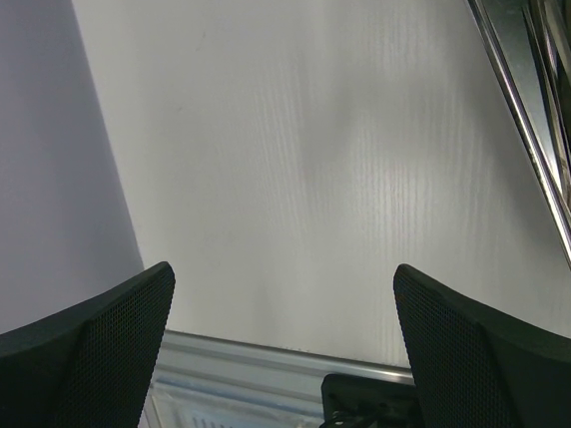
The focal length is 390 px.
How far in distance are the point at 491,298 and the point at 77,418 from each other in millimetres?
239

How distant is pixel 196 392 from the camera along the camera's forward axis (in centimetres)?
38.1

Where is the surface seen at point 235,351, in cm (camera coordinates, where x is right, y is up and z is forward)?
(-4.5, -12.2, 34.3)

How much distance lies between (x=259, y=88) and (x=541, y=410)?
225 mm

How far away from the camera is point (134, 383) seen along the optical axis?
4.36 inches

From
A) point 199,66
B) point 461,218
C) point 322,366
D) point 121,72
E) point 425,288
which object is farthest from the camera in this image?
point 322,366

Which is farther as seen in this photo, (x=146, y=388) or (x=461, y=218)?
(x=461, y=218)

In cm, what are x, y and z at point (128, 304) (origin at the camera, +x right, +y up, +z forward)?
(-4.3, -2.5, 10.7)

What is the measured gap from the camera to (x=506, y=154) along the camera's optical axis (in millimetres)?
211

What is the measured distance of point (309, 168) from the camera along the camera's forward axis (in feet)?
0.841

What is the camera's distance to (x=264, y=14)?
231mm

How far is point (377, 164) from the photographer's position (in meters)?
0.239

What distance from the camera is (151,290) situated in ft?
0.412

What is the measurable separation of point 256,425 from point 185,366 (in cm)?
8.8

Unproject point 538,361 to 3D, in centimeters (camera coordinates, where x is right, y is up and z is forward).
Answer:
(4.3, -2.5, 6.4)

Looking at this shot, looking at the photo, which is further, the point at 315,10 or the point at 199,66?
the point at 199,66

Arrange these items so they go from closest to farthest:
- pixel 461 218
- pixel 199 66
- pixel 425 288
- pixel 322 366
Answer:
pixel 425 288, pixel 461 218, pixel 199 66, pixel 322 366

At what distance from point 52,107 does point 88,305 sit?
270 mm

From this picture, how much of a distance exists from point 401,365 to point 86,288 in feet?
0.913

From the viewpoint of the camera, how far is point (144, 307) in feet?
0.388

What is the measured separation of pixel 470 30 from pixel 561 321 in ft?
0.589

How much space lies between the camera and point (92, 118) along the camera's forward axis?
1.008 ft

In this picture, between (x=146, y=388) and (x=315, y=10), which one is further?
(x=315, y=10)
